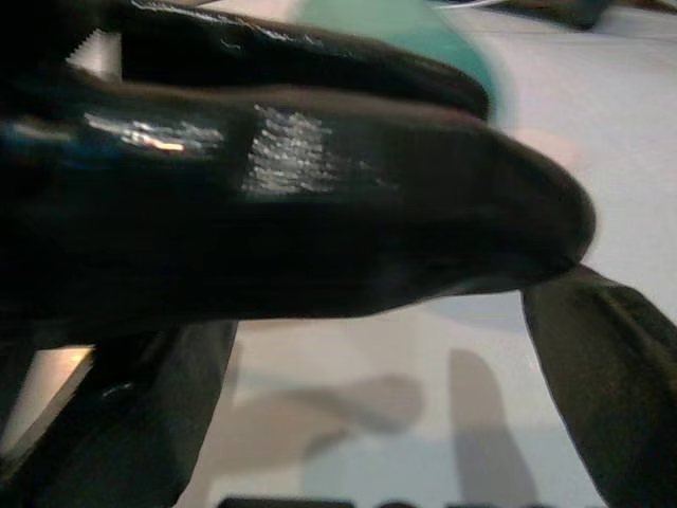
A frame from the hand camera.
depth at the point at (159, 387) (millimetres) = 62
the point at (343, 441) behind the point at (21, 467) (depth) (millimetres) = 64
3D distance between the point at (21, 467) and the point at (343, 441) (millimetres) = 81
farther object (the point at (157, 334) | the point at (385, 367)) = point at (385, 367)
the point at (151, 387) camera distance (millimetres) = 60
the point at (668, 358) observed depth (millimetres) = 60
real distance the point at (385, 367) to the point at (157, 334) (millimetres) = 84
